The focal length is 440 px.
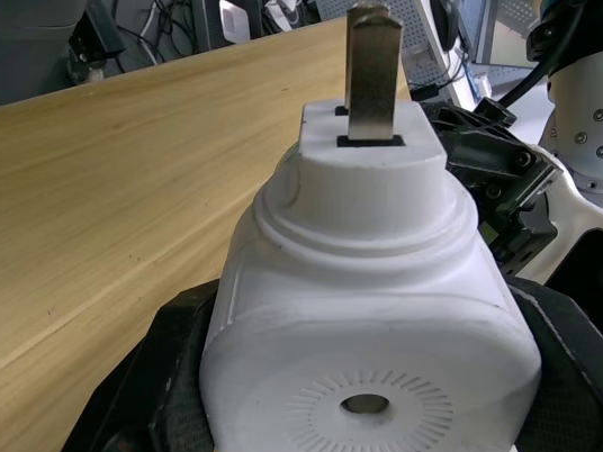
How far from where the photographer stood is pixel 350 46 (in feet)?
0.20

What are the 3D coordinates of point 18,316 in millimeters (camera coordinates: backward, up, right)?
(-185, -38, -118)

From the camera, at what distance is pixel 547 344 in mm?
65

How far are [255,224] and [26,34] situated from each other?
0.38 meters

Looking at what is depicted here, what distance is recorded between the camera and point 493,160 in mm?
138

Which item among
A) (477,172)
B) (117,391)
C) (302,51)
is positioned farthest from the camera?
(302,51)

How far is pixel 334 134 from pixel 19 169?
175 mm

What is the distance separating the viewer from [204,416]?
0.07 m

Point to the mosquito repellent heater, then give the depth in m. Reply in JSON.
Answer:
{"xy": [368, 372], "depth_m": 0.065}

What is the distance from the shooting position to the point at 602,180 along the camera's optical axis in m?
0.19

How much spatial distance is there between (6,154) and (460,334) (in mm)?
199

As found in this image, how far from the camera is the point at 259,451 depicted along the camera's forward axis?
0.08 m

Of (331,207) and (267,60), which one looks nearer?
(331,207)

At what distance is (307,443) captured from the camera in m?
0.08

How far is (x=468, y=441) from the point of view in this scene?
7.5 centimetres

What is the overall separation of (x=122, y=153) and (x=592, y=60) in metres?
0.23

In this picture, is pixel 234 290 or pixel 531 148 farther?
pixel 531 148

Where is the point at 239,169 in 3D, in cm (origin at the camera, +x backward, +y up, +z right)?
(-30.4, 3.8, -4.3)
